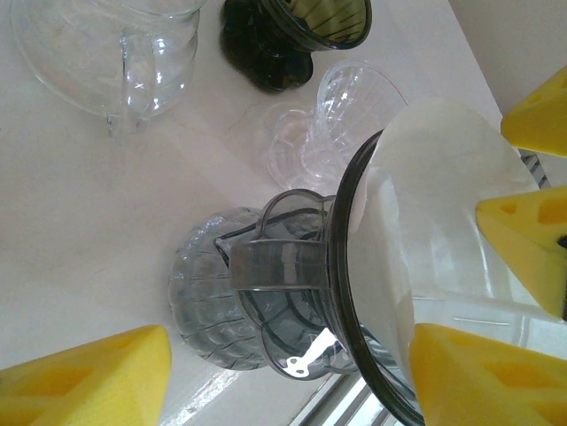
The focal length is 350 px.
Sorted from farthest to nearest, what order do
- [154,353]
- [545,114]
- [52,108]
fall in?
[52,108] → [545,114] → [154,353]

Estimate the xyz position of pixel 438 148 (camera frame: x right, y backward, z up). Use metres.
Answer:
(0.055, -0.124, 0.023)

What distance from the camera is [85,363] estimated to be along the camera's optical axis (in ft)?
0.234

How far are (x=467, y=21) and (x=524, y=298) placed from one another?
615 millimetres

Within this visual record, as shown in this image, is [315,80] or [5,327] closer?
[5,327]

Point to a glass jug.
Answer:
[106, 53]

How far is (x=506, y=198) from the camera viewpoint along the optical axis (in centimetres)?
11.6

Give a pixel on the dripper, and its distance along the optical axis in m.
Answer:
(266, 274), 0.103 m

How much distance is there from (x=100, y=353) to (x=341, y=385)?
0.263 metres

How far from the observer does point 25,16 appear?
218mm

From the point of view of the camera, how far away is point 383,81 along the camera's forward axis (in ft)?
0.903

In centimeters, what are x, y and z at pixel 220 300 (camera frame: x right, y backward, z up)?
(-3.5, -19.0, -4.8)

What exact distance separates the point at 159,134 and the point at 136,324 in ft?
0.427

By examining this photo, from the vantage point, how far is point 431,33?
491 mm

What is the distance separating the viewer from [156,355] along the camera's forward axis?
3.38 inches

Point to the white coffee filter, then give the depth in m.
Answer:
(435, 204), 0.135 m

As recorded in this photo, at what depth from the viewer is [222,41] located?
0.958 feet

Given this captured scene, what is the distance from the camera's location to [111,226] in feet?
0.724

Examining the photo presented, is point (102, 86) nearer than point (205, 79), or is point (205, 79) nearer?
point (102, 86)

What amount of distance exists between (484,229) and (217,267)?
132mm
